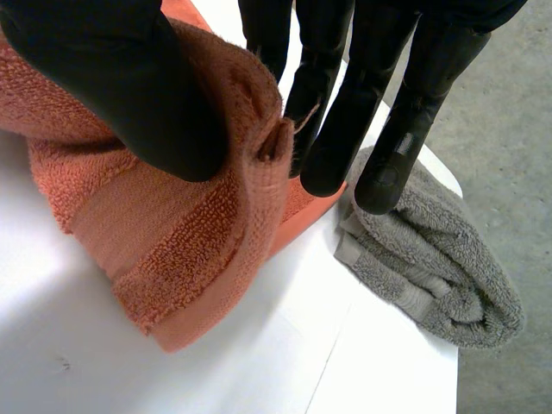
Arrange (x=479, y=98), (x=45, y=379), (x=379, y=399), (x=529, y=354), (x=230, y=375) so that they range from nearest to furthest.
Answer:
(x=45, y=379) → (x=230, y=375) → (x=379, y=399) → (x=479, y=98) → (x=529, y=354)

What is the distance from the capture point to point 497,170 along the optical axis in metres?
0.623

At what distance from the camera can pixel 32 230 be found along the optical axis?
0.172 meters

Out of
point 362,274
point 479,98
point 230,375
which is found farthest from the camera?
point 479,98

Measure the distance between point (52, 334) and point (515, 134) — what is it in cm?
70.0

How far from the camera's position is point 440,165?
2.112ft

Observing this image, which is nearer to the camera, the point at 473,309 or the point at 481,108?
the point at 473,309

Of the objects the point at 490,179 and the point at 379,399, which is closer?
the point at 379,399

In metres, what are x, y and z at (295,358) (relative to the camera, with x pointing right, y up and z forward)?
(0.015, -0.100, 0.221)

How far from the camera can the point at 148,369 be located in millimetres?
169

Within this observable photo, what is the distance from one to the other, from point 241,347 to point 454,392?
0.211m

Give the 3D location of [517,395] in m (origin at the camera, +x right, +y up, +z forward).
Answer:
(0.600, -0.469, 0.826)

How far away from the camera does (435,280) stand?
0.949ft

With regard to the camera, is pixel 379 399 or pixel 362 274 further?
pixel 362 274

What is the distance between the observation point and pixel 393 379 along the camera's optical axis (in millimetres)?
259

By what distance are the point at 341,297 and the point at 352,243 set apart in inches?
1.84

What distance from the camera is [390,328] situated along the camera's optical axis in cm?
28.9

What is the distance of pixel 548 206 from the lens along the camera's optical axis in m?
0.612

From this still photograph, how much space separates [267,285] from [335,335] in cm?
6.5

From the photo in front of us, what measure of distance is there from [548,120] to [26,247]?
0.712 meters

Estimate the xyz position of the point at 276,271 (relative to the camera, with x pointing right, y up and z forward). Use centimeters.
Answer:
(0.3, -5.0, 25.2)

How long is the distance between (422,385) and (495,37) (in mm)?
544

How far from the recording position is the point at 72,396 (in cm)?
14.6
